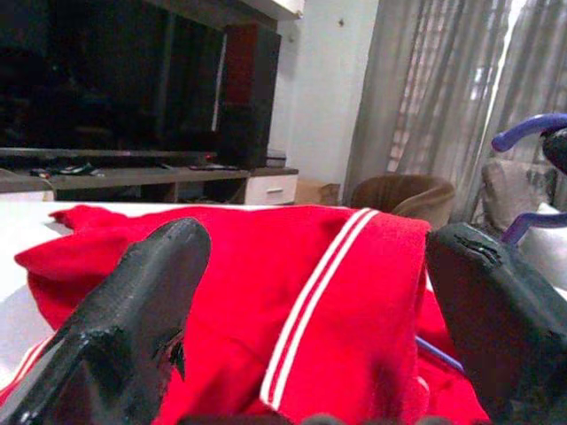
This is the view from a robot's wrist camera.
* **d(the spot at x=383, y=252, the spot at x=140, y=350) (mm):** 153
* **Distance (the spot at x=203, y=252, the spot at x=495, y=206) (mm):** 1039
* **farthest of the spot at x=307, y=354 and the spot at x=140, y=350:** spot at x=307, y=354
